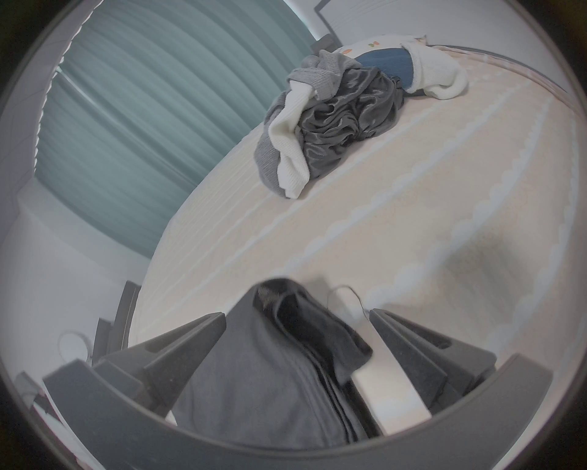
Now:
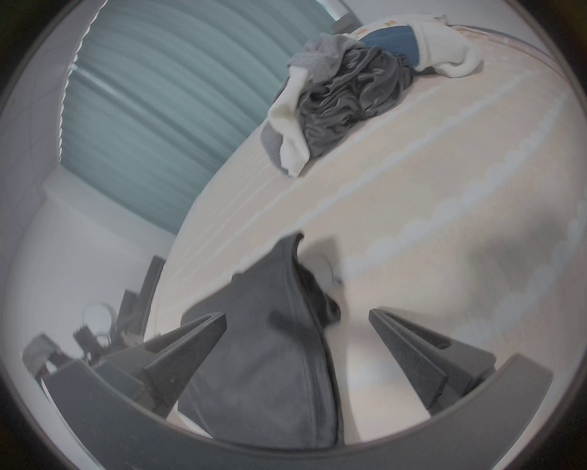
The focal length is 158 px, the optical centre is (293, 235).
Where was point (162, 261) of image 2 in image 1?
[136, 287]
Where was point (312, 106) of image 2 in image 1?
[315, 124]
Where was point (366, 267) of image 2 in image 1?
[396, 295]
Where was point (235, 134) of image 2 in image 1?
[211, 152]
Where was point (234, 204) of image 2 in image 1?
[218, 227]
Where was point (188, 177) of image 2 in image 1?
[162, 196]
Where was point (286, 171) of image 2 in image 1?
[283, 192]
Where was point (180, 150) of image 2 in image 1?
[155, 167]
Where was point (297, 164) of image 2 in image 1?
[297, 185]
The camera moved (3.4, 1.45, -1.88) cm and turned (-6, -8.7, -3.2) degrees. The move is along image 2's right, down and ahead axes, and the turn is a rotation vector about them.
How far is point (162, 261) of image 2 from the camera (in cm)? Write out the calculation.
In image 1: (136, 287)
Lens distortion: too large to triangulate
Depth by eye ≈ 202.5 cm
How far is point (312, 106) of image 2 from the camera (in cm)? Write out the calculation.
In image 1: (315, 124)
Lens distortion: too large to triangulate
Depth by eye ≈ 16.7 cm
